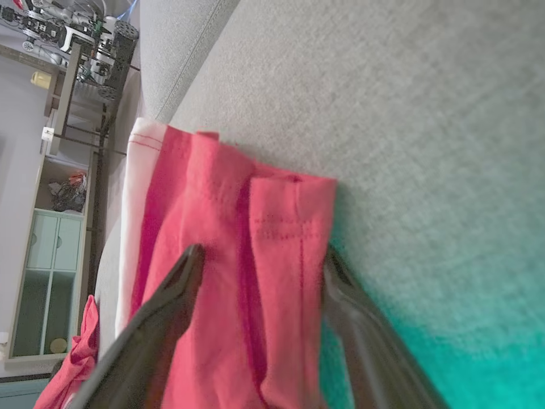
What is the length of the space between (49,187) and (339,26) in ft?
8.757

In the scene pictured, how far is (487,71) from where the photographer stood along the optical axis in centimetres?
7.5

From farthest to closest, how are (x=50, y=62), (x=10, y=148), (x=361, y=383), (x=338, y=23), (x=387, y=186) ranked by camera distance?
(x=50, y=62) → (x=10, y=148) → (x=338, y=23) → (x=387, y=186) → (x=361, y=383)

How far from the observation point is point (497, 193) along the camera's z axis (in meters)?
0.070

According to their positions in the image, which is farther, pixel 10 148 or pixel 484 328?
pixel 10 148

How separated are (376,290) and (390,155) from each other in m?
0.042

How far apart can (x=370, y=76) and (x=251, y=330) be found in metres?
0.098

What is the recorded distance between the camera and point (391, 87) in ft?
0.312

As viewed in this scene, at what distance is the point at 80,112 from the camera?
2.588 meters

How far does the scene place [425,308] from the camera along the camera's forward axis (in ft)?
0.255

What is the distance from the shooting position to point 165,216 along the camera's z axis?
16.2cm

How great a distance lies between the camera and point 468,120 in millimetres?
77

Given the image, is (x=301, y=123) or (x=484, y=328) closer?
(x=484, y=328)

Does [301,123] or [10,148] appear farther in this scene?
[10,148]

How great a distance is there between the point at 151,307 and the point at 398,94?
0.099m

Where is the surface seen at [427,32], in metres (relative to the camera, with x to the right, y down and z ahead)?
(0.048, -0.053, 0.089)

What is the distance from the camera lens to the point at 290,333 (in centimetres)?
8.5

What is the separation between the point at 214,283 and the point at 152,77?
0.466 meters

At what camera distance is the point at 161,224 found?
162 mm

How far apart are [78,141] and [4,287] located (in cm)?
115.2

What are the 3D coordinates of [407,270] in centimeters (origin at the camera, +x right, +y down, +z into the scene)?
(3.8, 1.9, 8.2)

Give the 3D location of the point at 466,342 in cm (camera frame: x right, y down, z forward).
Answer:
(4.7, 3.3, 7.0)

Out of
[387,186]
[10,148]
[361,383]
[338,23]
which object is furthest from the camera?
[10,148]
